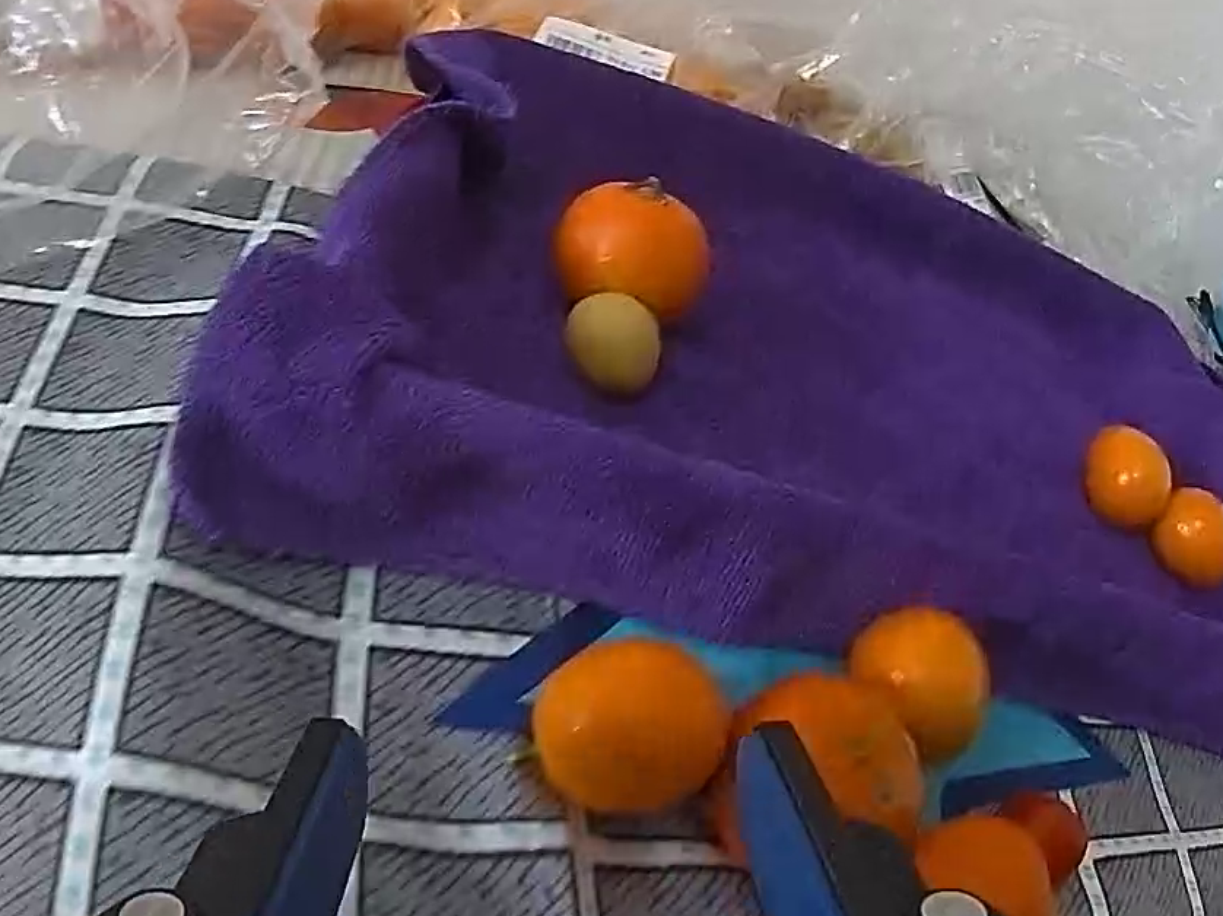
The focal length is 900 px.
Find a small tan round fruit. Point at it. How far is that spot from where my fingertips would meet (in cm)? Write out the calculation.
Where the fingertips would meet: at (548, 747), depth ~ 13.1 cm
Small tan round fruit: at (609, 333), depth ~ 21.1 cm
Ahead = object depth - fingertip depth = 21.1 - 13.1 = 8.0 cm
Right of the fingertips ~ 1.4 cm
Down from the fingertips ~ -7.8 cm
Distance = sqrt(ahead**2 + right**2 + down**2) = sqrt(8.0**2 + 1.4**2 + (-7.8)**2) = 11.3 cm
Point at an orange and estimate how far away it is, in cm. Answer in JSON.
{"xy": [917, 655], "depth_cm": 16.5}
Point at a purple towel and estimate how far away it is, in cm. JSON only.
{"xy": [876, 404], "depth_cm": 25.7}
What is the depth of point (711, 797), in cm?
15.4
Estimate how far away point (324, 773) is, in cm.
9.9
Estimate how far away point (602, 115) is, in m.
0.295
